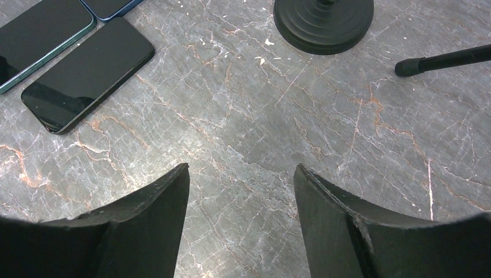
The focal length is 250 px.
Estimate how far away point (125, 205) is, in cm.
8.5
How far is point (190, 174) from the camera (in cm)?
25.9
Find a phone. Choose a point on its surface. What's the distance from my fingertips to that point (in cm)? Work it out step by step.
Where the fingertips would meet: at (241, 168), depth ≈ 15.0 cm
Phone: at (62, 97), depth ≈ 27.5 cm
Forward = object depth - fingertip depth = 27.5 - 15.0 = 12.5 cm
Right of the fingertips ≈ -20.0 cm
Down from the fingertips ≈ -6.4 cm
Distance = √(forward² + right² + down²) = √(12.5² + (-20.0)² + (-6.4)²) = 24.4 cm
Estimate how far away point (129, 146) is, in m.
0.27
